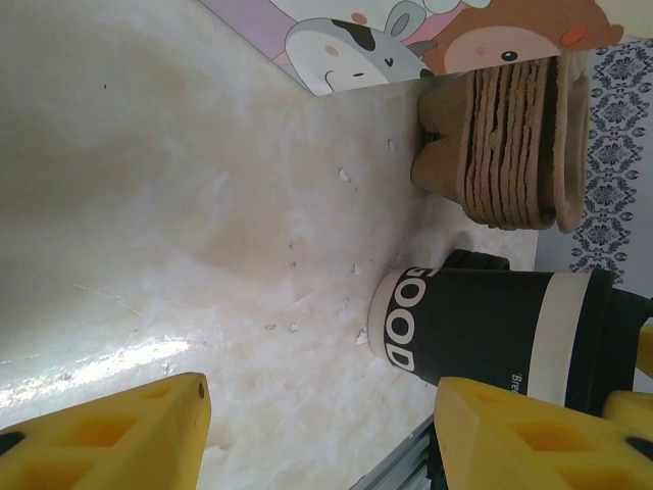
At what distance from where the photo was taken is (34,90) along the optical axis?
0.103m

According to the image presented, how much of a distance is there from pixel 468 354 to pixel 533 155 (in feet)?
0.339

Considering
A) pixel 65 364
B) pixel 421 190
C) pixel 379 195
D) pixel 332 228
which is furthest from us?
pixel 421 190

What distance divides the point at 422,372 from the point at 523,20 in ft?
0.571

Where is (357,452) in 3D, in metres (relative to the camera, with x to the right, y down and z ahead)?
(0.024, 0.130, 0.254)

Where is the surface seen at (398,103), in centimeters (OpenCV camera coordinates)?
(4.8, -8.8, 24.2)

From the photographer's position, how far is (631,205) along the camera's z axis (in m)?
0.570

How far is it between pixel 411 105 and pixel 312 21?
0.446 feet

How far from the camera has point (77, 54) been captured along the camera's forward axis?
0.109 meters

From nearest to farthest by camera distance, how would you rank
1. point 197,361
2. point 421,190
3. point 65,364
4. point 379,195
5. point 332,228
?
point 65,364
point 197,361
point 332,228
point 379,195
point 421,190

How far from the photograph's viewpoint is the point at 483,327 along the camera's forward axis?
0.642 ft

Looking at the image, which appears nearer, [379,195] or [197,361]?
[197,361]

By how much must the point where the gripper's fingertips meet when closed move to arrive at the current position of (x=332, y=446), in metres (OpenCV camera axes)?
(0.006, 0.080, 0.137)

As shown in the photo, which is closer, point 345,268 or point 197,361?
point 197,361

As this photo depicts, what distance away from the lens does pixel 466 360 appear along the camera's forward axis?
198 mm

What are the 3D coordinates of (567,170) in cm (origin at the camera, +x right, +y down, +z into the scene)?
(16.4, -5.1, 26.3)

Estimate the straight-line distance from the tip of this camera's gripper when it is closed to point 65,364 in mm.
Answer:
79

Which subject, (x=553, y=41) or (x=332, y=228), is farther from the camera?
(x=332, y=228)

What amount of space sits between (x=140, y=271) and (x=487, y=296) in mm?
162

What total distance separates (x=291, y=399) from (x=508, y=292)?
0.394 feet

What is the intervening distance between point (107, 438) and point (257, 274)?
10.2 centimetres

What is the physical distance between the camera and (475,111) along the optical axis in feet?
0.702

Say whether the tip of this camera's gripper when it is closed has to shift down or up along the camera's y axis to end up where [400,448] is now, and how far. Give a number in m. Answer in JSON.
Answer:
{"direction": "down", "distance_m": 0.118}

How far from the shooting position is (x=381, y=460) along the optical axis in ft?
0.922

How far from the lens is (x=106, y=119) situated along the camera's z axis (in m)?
0.117

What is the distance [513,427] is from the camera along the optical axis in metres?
0.068

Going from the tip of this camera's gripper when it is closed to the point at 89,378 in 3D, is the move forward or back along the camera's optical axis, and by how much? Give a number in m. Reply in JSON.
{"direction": "forward", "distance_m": 0.028}
